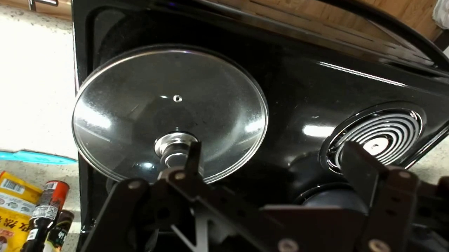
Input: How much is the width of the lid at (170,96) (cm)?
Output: 15 cm.
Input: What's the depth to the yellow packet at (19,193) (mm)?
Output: 538 mm.
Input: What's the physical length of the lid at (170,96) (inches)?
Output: 10 in.
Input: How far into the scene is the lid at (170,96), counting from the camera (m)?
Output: 0.32 m.
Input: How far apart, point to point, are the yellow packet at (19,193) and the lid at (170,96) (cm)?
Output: 46 cm.
